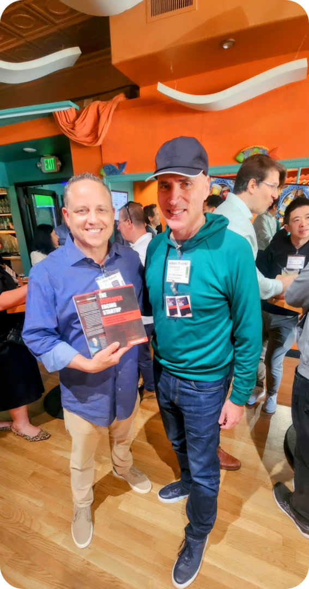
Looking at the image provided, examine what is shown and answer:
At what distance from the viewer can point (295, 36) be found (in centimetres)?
237

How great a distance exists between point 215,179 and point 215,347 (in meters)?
2.76

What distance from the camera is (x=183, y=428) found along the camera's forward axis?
1.39 meters

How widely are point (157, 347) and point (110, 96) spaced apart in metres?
4.72

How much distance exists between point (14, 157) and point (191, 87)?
4921 millimetres

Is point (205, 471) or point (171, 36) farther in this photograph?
point (171, 36)

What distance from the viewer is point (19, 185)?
665cm

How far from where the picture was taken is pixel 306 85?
2.59m

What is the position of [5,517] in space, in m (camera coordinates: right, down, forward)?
(-0.97, 1.44, 1.61)

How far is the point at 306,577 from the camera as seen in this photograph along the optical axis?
1.30m

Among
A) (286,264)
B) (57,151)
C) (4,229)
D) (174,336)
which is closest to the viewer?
(174,336)

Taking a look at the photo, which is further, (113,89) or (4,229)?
(4,229)

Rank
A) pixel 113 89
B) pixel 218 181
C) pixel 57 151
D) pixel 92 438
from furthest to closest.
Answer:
pixel 57 151, pixel 113 89, pixel 218 181, pixel 92 438

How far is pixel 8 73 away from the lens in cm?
309

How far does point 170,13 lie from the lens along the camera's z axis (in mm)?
2566

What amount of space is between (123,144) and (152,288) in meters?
3.25

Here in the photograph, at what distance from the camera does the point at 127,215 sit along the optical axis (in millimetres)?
2484

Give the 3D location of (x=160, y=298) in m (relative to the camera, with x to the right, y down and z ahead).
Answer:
(0.03, 0.02, 1.18)

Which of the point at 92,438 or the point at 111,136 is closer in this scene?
the point at 92,438

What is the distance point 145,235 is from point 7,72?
110 inches

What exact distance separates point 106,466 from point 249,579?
109cm

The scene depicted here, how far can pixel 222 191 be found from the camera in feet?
10.7

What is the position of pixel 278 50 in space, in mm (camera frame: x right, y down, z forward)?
(1279, -2521, 2574)
